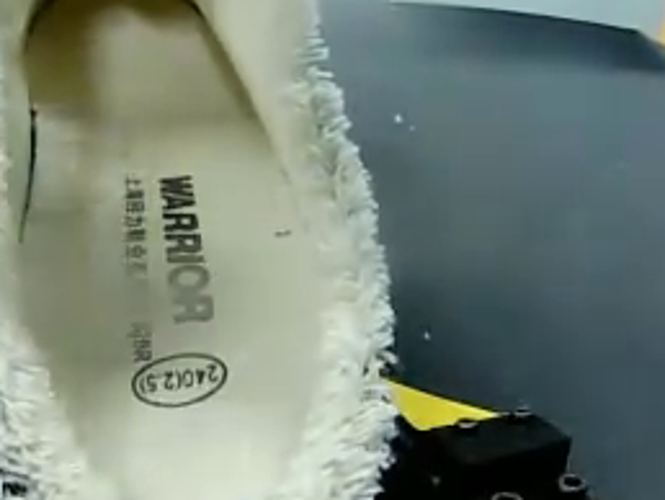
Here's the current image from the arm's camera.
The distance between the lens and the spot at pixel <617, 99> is 11.7 inches.
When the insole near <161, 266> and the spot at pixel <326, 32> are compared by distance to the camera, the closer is the insole near <161, 266>.
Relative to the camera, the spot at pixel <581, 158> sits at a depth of 9.2 inches.
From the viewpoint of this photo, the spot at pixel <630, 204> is 8.5 inches away.
